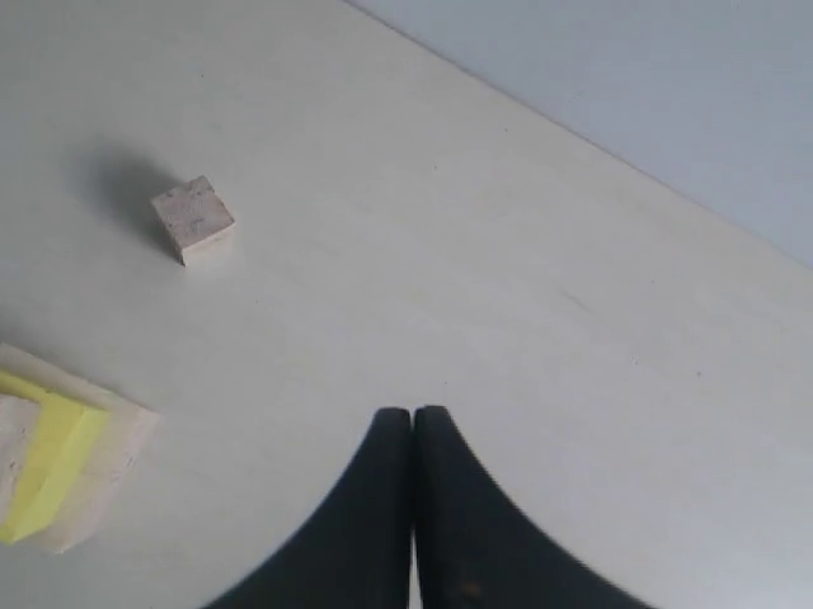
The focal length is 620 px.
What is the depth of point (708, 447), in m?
0.494
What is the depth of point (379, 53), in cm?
51.2
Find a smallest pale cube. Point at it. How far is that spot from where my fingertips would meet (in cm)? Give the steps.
Where the fingertips would meet: pixel (412, 454), depth ≈ 12.0 cm
Smallest pale cube: pixel (196, 218), depth ≈ 39.7 cm
Ahead = object depth − fingertip depth = 39.7 − 12.0 = 27.7 cm
Right of the fingertips ≈ -13.3 cm
Down from the fingertips ≈ -7.2 cm
Distance = √(ahead² + right² + down²) = √(27.7² + (-13.3)² + (-7.2)²) = 31.6 cm
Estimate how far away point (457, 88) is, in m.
0.523
